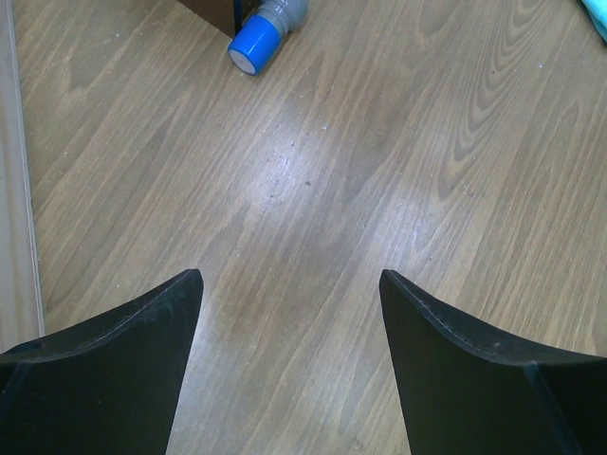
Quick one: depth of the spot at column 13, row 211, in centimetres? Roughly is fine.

23 cm

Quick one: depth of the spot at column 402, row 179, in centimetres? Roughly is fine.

29 cm

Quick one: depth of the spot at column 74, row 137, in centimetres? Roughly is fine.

26 cm

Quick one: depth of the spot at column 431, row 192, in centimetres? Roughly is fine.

29 cm

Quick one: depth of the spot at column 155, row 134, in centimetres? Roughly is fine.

27 cm

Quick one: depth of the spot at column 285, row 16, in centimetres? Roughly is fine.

27 cm

